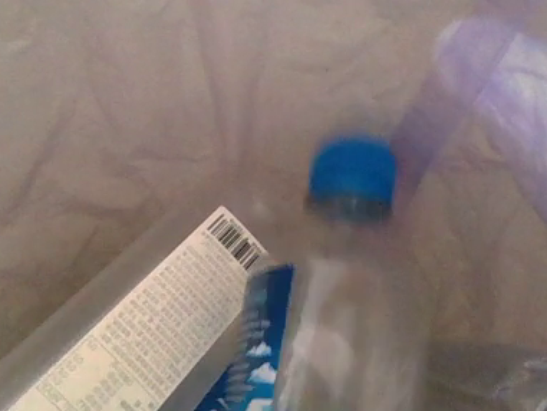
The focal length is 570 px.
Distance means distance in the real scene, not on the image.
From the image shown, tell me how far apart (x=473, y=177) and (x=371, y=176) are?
33 millimetres

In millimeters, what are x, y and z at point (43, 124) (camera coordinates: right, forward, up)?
(-80, 195, 28)

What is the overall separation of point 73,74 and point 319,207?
0.092 meters

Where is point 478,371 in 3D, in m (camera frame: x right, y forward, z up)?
(0.058, 0.159, -0.047)

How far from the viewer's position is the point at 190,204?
253mm

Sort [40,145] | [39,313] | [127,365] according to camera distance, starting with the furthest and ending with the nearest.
1. [39,313]
2. [40,145]
3. [127,365]

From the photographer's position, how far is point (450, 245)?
0.698 feet

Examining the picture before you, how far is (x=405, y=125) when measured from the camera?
0.189 metres

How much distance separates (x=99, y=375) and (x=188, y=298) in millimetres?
38

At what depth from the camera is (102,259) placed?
26.9 centimetres

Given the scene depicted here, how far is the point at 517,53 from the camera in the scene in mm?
145

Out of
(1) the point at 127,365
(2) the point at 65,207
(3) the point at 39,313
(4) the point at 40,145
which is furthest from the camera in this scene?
(3) the point at 39,313

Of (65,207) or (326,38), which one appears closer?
(326,38)

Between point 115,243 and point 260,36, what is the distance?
0.131 metres

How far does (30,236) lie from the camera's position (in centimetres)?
22.9

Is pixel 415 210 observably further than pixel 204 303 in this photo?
Yes

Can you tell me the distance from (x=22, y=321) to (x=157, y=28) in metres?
0.154

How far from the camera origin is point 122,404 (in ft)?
0.538

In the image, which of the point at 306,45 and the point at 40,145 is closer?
the point at 306,45

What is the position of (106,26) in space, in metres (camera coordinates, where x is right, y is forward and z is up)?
(-0.051, 0.174, 0.054)

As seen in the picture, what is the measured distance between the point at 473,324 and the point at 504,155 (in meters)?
0.084

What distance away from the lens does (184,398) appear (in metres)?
0.177

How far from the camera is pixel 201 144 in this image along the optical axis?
227 millimetres
